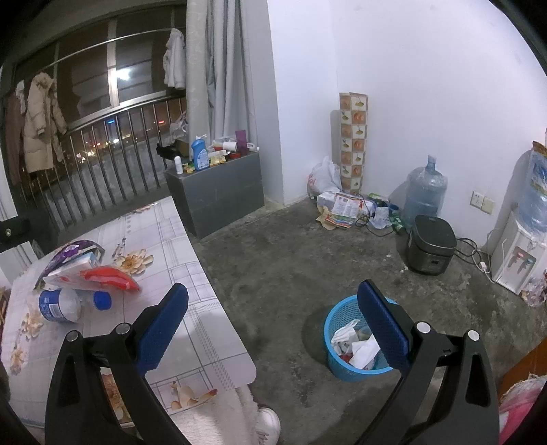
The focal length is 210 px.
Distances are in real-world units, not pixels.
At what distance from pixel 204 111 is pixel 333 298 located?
137.0cm

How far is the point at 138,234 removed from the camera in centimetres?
44.1

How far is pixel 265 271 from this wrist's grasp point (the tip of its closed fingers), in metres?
0.870

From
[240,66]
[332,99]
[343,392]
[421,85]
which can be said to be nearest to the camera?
[343,392]

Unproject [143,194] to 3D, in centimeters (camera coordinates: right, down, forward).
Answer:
(-147.4, -36.6, 209.5)

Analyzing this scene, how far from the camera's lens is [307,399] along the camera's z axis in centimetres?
47.3

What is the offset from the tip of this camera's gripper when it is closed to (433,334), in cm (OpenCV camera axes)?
(6.0, 0.4, -7.6)

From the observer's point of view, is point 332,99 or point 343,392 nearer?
point 343,392

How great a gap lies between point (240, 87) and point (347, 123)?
813 millimetres

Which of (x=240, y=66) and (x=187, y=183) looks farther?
(x=240, y=66)

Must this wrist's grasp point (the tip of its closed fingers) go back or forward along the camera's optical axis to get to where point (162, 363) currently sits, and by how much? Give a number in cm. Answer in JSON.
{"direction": "forward", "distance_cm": 5.7}

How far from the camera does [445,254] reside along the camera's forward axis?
0.688 m

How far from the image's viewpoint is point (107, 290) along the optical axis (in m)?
0.272

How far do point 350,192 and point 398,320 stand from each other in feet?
5.023

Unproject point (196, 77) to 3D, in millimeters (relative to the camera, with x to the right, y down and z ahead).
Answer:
(-493, -982, 1068)

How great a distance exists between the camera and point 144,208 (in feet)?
1.768

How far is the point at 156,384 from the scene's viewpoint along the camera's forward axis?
0.524 ft

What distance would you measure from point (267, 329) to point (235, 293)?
9.30 inches

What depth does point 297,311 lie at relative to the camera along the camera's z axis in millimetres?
774

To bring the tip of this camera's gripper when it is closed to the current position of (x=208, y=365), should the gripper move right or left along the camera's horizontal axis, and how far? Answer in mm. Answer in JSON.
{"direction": "left", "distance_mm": 71}

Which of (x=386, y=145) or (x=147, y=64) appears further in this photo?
(x=147, y=64)

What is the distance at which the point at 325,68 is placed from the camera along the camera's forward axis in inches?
46.69

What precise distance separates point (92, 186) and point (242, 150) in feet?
6.212

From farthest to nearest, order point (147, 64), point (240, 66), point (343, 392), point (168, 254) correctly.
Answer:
point (147, 64), point (240, 66), point (343, 392), point (168, 254)

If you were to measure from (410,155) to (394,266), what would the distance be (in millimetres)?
743

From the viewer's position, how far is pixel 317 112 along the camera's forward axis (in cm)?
133.2

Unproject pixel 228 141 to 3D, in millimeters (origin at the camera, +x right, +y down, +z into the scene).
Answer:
(-277, -562, 1293)
